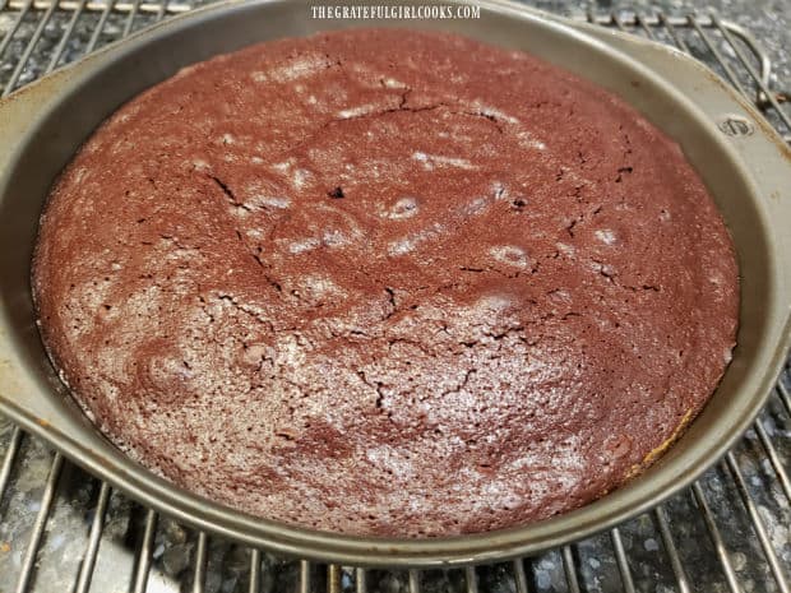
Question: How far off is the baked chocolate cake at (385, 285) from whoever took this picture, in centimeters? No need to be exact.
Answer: Maybe 29 centimeters.

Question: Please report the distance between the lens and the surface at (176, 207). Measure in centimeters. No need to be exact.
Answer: Roughly 31 centimeters from the viewpoint.

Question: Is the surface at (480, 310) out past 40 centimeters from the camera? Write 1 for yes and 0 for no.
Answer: 0

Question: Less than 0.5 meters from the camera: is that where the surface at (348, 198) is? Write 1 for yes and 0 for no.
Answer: 1

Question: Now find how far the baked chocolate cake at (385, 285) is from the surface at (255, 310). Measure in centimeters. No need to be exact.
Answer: I'd say 4 centimeters.

